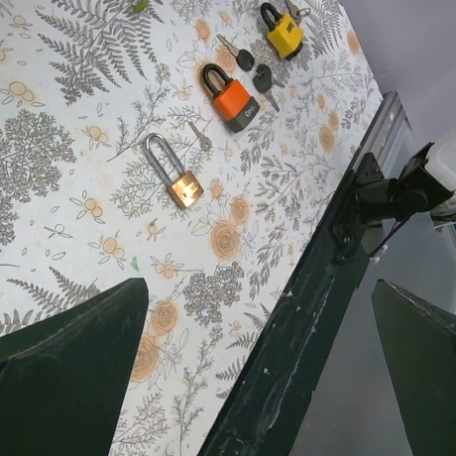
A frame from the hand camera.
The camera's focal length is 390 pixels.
Along the tool's pointing axis, how far past the tip is the small brass padlock at x=184, y=188, in m? Format: JSON
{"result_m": 0.192}

how far is the hand from the key at x=246, y=61 at the finger tips
In m, please. Format: JSON
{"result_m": 0.383}

Is the yellow padlock at x=285, y=35 still farther away than 0.3 metres along the line the tool tip is pointing? Format: JSON
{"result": true}

In this wrist-cam shot, is the yellow padlock at x=285, y=35 on the left or the right side of the fingers? Format: JSON
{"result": "right"}

What's the forward offset of the orange padlock at x=233, y=103 from the fingertips along the tool axis, in m? Format: JSON
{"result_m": 0.296}

left/right distance from the fingertips to the orange padlock at x=233, y=103
In m, please. Format: JSON Use signs: + is right.
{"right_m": -0.033}

How should I move, left or right, to get my gripper in line with the small brass padlock at x=184, y=188? Format: JSON
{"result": "left"}

